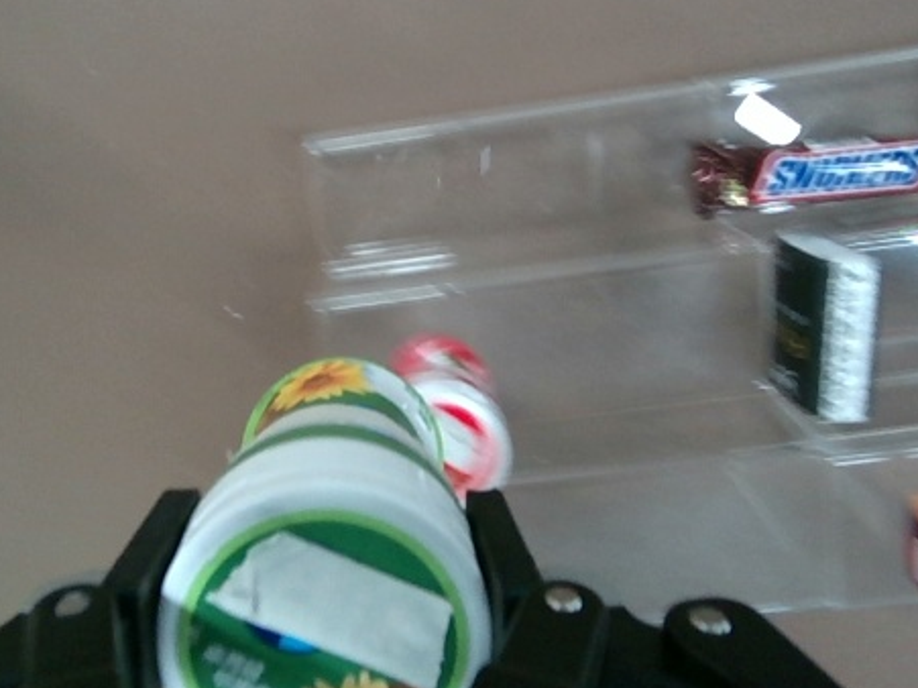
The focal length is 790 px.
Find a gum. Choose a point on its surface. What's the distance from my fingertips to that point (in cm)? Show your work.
Where the fingertips would meet: at (336, 517), depth ≈ 15.5 cm
Gum: at (328, 593), depth ≈ 12.1 cm
Forward = object depth - fingertip depth = 12.1 - 15.5 = -3.4 cm
Right of the fingertips ≈ 0.1 cm
Down from the fingertips ≈ 0.0 cm
Straight-line distance = √(forward² + right² + down²) = √((-3.4)² + 0.1² + 0.0²) = 3.4 cm
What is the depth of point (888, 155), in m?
0.41
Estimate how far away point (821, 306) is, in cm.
33.9
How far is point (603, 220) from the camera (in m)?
0.47
